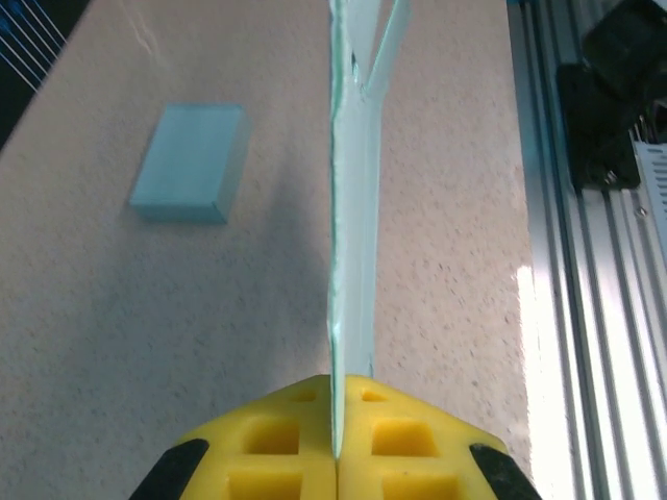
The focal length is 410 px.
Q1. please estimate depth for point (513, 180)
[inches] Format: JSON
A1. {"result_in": 18.9}

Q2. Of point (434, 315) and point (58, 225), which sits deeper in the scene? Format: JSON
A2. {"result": "point (58, 225)"}

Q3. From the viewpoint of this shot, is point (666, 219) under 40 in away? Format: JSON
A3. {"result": true}

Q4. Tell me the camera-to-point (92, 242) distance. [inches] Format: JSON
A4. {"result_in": 19.2}

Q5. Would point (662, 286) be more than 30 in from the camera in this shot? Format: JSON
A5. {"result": false}

